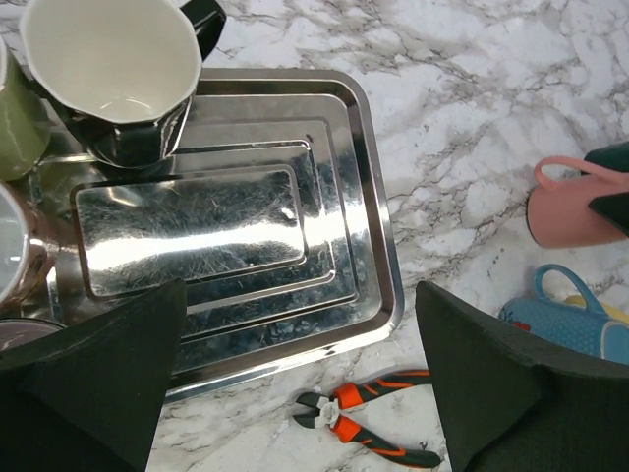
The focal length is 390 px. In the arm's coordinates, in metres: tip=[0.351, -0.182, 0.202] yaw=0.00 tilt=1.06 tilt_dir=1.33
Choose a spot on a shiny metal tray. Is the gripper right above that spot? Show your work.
Shiny metal tray: pixel (265, 213)
Where the gripper would land: (220, 292)
Error right in the image ≈ 0.036 m
Error up in the image ≈ 0.068 m
Image right, in the arm's axes = (cos(yaw), sin(yaw)) = (cos(0.00), sin(0.00)) = (1.000, 0.000)
Image up, in the arm's axes = (-sin(yaw), cos(yaw)) = (0.000, 1.000)
Move = error right · image right + error up · image up = 0.036 · (1.000, 0.000) + 0.068 · (0.000, 1.000) = (0.036, 0.068) m
Goal = tip + move = (0.351, -0.182) + (0.036, 0.068) = (0.387, -0.114) m
Length of the move = √(0.036² + 0.068²) = 0.077 m
Lined up (within 0.02 m)? 0.077 ≥ 0.02, so no
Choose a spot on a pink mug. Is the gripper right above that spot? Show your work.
Pink mug: pixel (560, 218)
Where the gripper would land: (220, 292)
Error right in the image ≈ 0.360 m
Error up in the image ≈ 0.082 m
Image right, in the arm's axes = (cos(yaw), sin(yaw)) = (cos(0.00), sin(0.00)) = (1.000, 0.000)
Image up, in the arm's axes = (-sin(yaw), cos(yaw)) = (0.000, 1.000)
Move = error right · image right + error up · image up = 0.360 · (1.000, 0.000) + 0.082 · (0.000, 1.000) = (0.360, 0.082) m
Goal = tip + move = (0.351, -0.182) + (0.360, 0.082) = (0.711, -0.100) m
Length of the move = √(0.360² + 0.082²) = 0.369 m
Lined up (within 0.02 m)? 0.369 ≥ 0.02, so no
